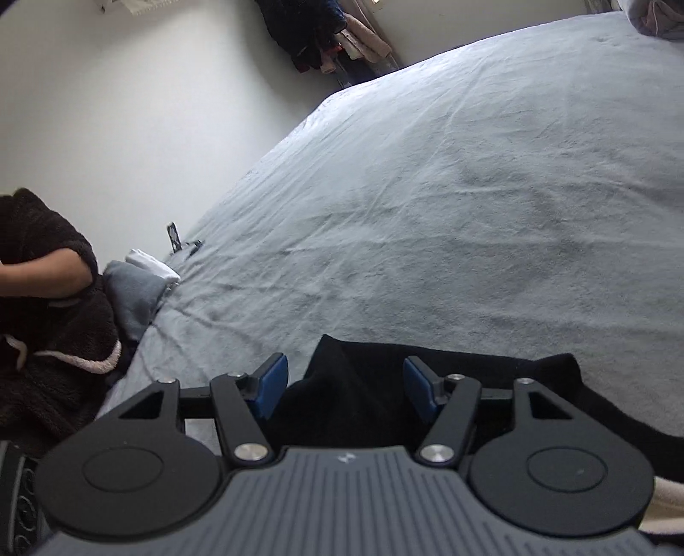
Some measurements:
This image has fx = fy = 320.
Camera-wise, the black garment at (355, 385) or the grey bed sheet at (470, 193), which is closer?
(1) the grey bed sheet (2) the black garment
2
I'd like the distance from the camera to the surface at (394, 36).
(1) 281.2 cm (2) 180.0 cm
2
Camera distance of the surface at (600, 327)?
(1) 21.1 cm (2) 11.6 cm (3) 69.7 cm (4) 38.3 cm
2
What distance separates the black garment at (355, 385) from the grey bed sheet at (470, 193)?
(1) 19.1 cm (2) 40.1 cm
1
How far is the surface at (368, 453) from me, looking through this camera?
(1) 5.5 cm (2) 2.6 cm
1
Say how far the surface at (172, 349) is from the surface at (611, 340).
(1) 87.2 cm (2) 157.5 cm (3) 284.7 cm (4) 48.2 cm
4
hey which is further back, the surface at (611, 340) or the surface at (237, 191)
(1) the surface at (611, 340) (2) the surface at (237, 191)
2
